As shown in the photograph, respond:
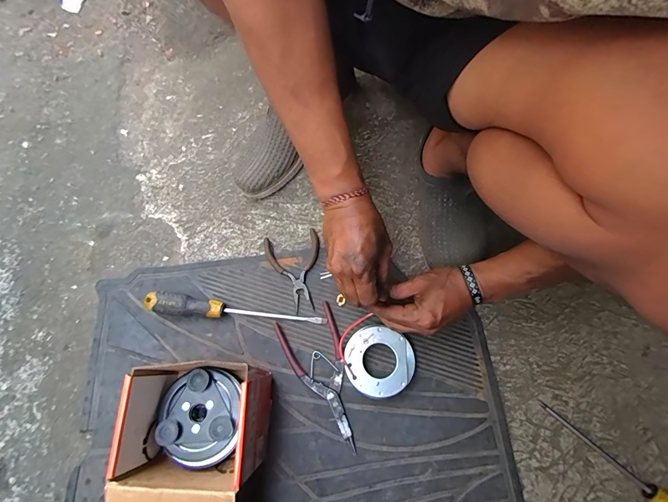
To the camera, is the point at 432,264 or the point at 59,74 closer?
the point at 432,264

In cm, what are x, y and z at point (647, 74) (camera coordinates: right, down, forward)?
(12.9, -7.3, 14.4)

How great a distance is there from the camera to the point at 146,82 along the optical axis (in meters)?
0.709

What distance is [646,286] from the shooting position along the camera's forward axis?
0.172m

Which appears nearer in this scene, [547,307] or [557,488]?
[557,488]

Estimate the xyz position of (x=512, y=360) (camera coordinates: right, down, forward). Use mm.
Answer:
(250, 154, 491)

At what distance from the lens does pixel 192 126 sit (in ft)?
2.184

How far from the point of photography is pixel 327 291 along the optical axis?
0.522m

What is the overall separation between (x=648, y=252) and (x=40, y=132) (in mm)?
893

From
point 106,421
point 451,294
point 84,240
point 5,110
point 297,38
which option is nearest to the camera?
point 297,38

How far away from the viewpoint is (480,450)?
450mm

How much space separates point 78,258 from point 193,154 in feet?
0.839

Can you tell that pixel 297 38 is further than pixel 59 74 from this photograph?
No

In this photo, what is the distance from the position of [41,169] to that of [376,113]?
0.610 m

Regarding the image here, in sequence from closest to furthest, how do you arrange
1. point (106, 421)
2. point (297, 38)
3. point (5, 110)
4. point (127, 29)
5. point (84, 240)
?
point (297, 38) → point (106, 421) → point (84, 240) → point (5, 110) → point (127, 29)

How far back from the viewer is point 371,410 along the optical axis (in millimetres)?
470

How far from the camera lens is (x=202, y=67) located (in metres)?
0.720

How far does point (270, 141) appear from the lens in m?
0.543

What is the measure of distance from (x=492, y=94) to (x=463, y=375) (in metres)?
0.372

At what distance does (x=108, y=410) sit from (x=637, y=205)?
1.941ft

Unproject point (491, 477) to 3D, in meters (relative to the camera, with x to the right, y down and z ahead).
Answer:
(0.198, 0.283, 0.439)

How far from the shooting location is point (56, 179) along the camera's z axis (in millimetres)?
629

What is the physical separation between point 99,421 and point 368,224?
0.446 meters
